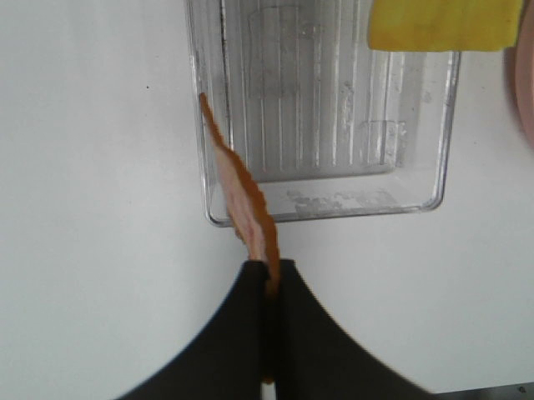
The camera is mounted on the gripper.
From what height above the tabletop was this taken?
25.3 cm
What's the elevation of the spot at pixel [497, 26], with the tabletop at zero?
7.0 cm
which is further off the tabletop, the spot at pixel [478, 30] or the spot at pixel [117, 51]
the spot at pixel [478, 30]
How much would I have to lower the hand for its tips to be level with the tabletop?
14.9 cm
